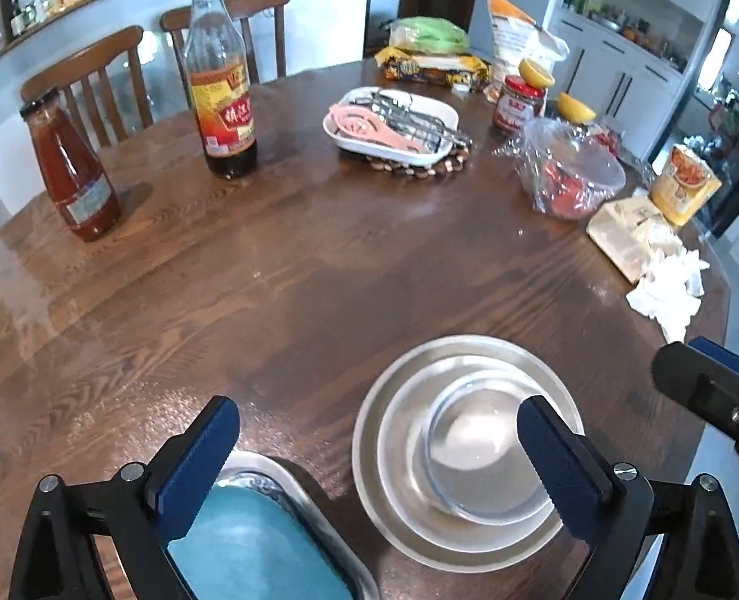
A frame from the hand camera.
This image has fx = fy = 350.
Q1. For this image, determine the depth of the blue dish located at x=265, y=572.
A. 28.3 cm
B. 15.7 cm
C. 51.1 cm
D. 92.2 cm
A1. B

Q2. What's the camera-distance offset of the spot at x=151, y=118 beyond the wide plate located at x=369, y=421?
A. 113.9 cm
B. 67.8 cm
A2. B

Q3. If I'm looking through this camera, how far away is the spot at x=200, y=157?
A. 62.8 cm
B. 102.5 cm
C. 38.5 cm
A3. C

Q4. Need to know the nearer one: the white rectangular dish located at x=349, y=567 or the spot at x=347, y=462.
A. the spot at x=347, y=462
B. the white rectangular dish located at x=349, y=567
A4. B

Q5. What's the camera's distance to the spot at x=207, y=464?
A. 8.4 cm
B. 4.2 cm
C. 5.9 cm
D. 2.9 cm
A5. A

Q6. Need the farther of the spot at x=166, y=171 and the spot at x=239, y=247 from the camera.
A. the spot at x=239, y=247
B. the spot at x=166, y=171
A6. B

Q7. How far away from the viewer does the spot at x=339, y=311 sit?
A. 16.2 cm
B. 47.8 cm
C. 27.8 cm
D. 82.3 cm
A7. C

